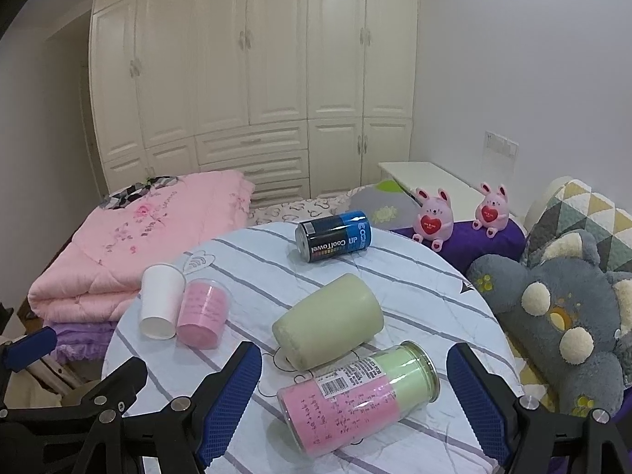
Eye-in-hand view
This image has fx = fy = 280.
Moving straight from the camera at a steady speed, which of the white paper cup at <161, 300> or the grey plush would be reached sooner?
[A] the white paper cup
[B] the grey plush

[A]

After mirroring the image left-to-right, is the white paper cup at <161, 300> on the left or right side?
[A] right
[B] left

[A]

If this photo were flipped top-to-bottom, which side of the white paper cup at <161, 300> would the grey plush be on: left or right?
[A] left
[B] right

[B]

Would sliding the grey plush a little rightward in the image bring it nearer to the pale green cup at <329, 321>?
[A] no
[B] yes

[A]

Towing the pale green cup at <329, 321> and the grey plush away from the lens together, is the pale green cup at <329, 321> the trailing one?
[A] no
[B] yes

[B]

